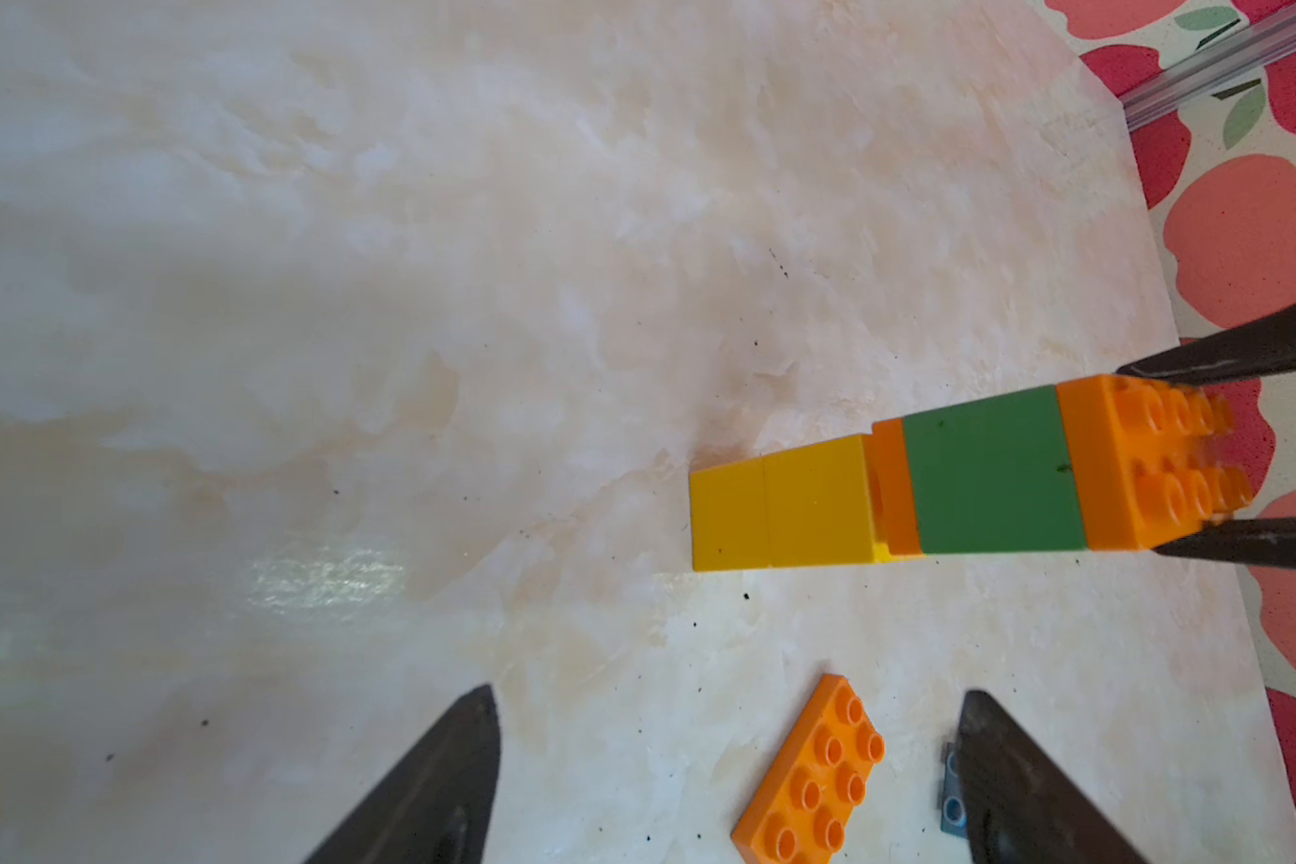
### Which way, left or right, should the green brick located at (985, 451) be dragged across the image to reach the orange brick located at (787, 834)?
left

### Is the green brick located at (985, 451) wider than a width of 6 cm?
no

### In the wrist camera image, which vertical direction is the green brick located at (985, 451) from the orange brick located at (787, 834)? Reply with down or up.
up

